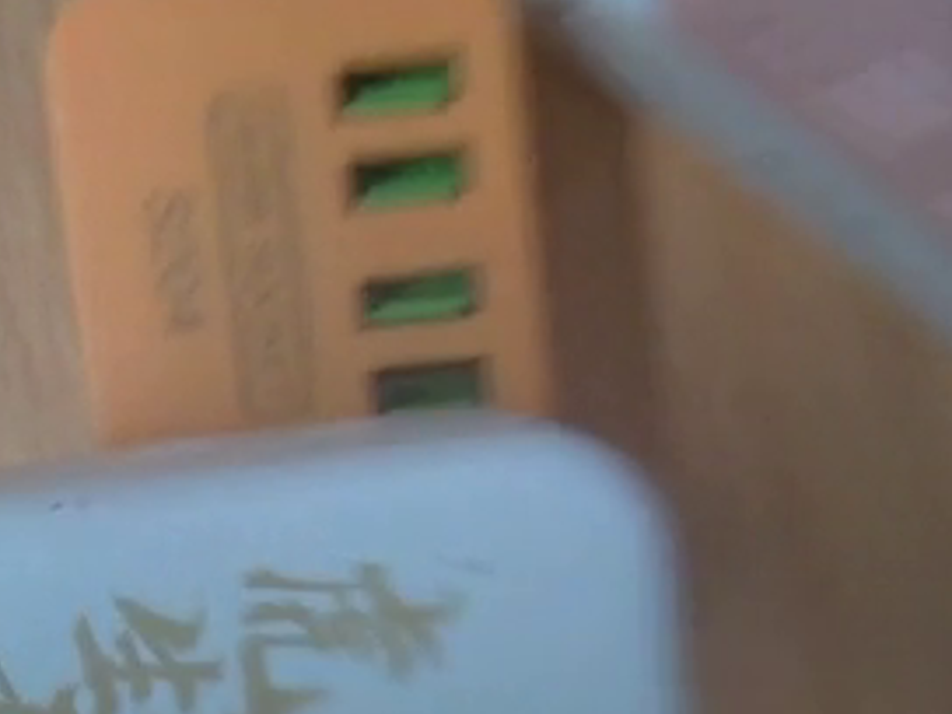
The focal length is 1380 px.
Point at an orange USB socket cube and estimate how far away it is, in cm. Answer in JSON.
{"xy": [292, 127], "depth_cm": 14.1}
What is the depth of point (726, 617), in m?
0.178
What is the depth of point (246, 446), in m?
0.107
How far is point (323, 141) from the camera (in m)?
0.141
